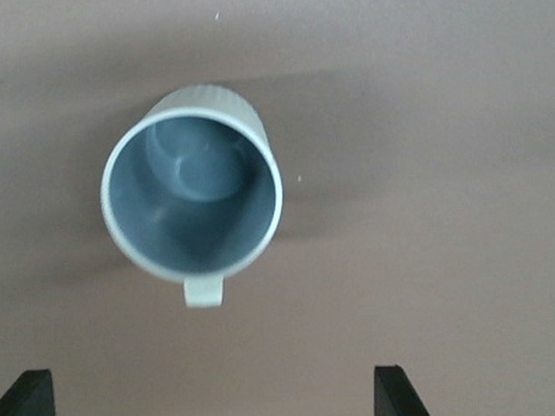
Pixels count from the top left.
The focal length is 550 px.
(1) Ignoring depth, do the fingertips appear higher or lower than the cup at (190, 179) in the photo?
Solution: lower
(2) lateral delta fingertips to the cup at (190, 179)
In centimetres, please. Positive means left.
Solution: 2.7
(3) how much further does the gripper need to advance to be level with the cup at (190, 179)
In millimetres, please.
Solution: 187
